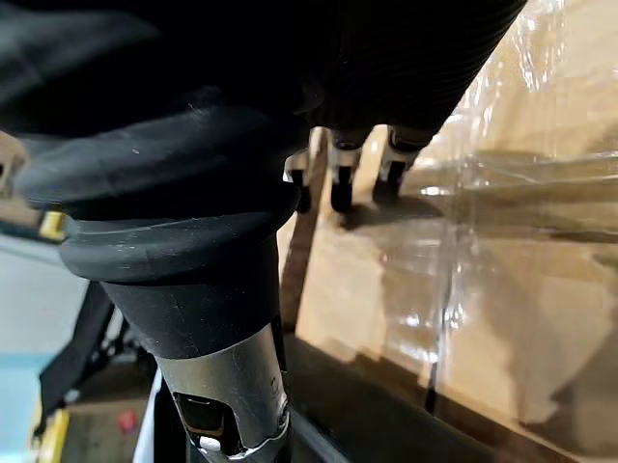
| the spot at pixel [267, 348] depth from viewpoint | 0.10 metres |
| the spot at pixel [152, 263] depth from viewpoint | 0.06 metres |
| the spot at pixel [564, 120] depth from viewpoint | 0.19 metres |
